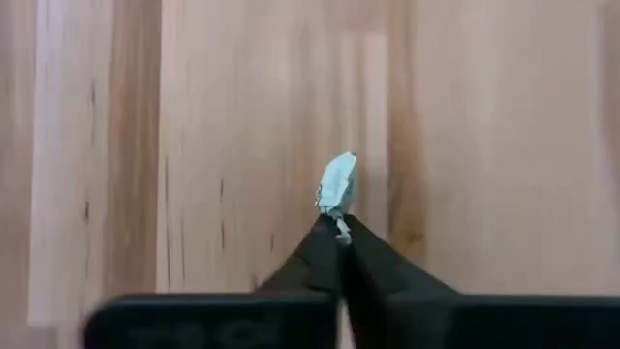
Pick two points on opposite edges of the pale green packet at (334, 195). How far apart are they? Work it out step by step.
True size ≈ 1.3 cm
Edges: (316, 194), (354, 198)
Size in the image = sqrt((354 - 316)^2 + (198 - 194)^2) = 38 px
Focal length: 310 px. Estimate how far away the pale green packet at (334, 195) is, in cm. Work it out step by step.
Depth = focal length * true size / size in the image = 310 * 1.3 / 38 = 10.6 cm
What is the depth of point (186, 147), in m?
0.115
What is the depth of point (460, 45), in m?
0.124
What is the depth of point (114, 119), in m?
0.112
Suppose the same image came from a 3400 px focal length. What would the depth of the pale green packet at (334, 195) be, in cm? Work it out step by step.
Depth = focal length * true size / size in the image = 3400 * 1.3 / 38 = 116.3 cm
